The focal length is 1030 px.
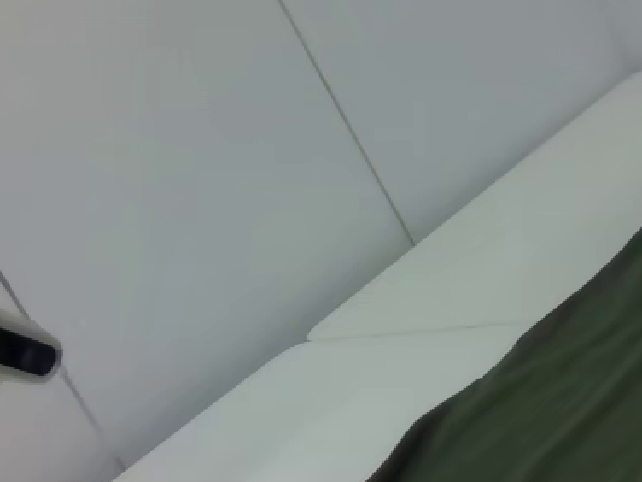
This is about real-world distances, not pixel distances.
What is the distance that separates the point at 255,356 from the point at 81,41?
0.355 metres

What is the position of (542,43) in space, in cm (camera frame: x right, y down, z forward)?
(26.9, -24.0, 126.6)

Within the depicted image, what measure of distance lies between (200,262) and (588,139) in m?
0.440

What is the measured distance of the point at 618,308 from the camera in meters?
0.661

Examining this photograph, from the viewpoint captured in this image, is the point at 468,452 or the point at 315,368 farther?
the point at 315,368

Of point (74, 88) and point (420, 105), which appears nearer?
point (74, 88)

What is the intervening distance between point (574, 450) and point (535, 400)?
0.079m

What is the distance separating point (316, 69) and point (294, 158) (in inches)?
4.03

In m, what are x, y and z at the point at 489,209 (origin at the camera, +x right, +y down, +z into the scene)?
(0.177, -0.033, 1.087)

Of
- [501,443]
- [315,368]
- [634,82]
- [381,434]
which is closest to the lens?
[501,443]

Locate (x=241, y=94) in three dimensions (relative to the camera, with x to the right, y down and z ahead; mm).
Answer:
(-82, -151, 1069)

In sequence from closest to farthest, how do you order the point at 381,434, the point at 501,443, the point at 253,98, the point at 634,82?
the point at 501,443, the point at 381,434, the point at 253,98, the point at 634,82

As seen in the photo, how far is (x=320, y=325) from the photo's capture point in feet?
3.433

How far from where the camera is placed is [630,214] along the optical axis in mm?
819

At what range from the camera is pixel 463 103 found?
1.202 m

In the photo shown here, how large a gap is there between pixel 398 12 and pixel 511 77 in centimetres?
17.0

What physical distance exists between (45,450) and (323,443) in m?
0.346

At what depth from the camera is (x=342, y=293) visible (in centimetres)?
109.8

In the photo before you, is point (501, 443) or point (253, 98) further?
point (253, 98)

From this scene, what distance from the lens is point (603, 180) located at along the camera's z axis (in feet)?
3.113

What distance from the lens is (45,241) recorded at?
970 mm

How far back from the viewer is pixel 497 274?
2.847ft

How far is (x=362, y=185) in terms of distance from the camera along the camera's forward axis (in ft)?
3.692
